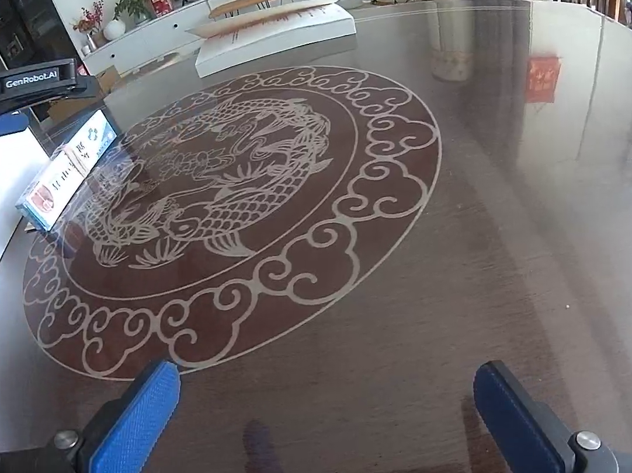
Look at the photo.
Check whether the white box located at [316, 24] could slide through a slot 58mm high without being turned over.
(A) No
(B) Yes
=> (B)
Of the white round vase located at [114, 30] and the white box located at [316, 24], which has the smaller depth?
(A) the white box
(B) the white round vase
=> (A)
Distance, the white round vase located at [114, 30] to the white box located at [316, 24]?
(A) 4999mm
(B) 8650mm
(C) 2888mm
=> (C)
